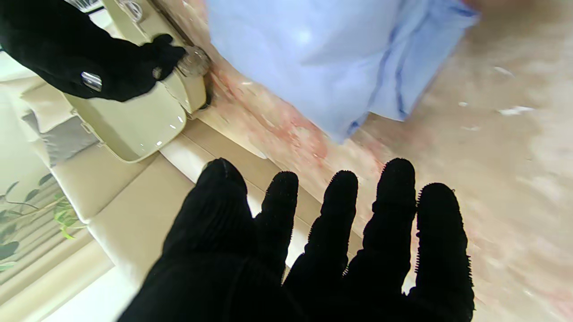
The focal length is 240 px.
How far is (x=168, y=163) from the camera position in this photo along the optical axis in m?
0.59

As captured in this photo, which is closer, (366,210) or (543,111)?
(543,111)

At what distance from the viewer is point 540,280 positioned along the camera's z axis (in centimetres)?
21.0

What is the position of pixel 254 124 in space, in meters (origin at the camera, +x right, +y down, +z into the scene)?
(-0.068, -0.080, 0.476)

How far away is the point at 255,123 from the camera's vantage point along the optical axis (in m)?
0.47

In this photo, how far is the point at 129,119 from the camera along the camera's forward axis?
605 millimetres

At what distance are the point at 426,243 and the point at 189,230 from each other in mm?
93

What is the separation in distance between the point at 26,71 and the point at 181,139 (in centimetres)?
66.0

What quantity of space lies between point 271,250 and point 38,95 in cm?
99.6

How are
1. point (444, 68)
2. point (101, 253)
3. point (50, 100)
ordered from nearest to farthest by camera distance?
point (444, 68), point (101, 253), point (50, 100)

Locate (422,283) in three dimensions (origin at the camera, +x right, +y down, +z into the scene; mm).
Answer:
(52, 46, 95)

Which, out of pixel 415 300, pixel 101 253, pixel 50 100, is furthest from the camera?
pixel 50 100

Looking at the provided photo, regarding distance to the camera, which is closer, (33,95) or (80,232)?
(80,232)

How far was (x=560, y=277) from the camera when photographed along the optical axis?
19.3cm

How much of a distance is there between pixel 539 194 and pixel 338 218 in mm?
152

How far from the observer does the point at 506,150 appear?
0.16 m

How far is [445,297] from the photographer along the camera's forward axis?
0.09 metres

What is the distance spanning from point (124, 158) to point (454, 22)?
65.2cm

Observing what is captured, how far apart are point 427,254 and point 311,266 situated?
0.05 metres

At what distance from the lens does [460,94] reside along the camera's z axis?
163mm

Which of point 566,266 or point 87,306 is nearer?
point 566,266

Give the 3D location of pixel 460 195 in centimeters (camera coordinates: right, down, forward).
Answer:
(15.3, 2.7, 21.8)

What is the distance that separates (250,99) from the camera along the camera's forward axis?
1.391 ft
